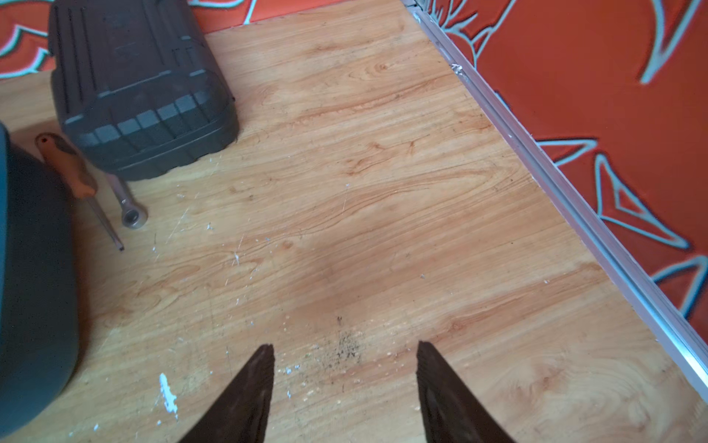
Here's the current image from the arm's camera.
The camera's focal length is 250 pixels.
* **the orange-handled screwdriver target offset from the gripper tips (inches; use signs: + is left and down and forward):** [11.6, -1.0, 7.3]
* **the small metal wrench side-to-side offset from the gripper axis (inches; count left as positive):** 8.3
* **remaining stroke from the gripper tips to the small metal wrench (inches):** 6.0
